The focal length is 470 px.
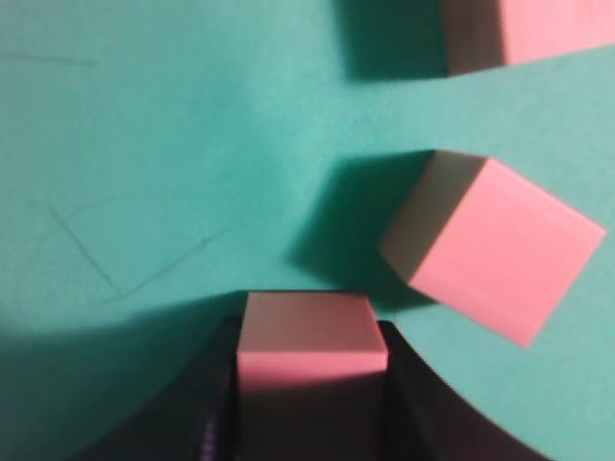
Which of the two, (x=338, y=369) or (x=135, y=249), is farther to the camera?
(x=135, y=249)

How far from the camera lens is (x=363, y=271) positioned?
0.416 feet

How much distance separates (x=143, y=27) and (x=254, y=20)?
2.6 centimetres

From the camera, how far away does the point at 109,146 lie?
0.116 metres

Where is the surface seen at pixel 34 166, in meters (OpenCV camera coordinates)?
(-0.067, -0.011, 0.115)

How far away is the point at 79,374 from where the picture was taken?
0.415ft

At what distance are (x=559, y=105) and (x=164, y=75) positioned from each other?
0.100 meters

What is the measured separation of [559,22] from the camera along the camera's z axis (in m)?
0.089

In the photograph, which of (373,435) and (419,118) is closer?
(373,435)

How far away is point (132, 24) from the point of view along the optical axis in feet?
0.364

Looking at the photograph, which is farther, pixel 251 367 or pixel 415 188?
pixel 415 188

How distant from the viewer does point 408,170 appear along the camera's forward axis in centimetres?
12.3

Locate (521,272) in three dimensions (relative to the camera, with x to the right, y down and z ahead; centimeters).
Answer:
(4.4, 1.2, 9.8)

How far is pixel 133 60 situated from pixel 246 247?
53mm

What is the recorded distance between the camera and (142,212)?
0.120 metres

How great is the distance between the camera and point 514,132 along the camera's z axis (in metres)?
0.123

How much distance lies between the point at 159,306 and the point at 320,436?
54mm

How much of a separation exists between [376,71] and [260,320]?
0.219 ft

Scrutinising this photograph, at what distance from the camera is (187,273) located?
0.123 meters

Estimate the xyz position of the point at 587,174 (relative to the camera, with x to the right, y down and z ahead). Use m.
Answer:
(0.074, -0.010, 0.127)

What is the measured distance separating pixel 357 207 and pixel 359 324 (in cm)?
3.1
